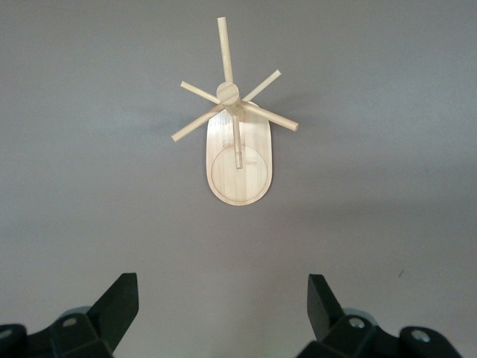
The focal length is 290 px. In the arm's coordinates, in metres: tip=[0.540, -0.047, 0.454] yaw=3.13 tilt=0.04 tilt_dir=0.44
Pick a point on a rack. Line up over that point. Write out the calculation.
Rack: pixel (238, 175)
Where the gripper would land: (243, 189)
Error right in the picture ≈ -0.007 m
Error up in the picture ≈ 0.030 m
Picture right, in the arm's axes = (cos(yaw), sin(yaw)) = (cos(3.13), sin(3.13)) = (-1.000, 0.012)
Picture up, in the arm's axes = (-sin(yaw), cos(yaw)) = (-0.012, -1.000)
Move = error right * picture right + error up * picture up = -0.007 * (-1.000, 0.012) + 0.030 * (-0.012, -1.000) = (0.007, -0.030) m
Target = tip + move = (0.540, -0.047) + (0.007, -0.030) = (0.547, -0.077) m
Length of the move = sqrt(0.007^2 + (-0.030)^2) = 0.031 m
Lined up already (within 0.02 m)? 0.031 >= 0.02, so no
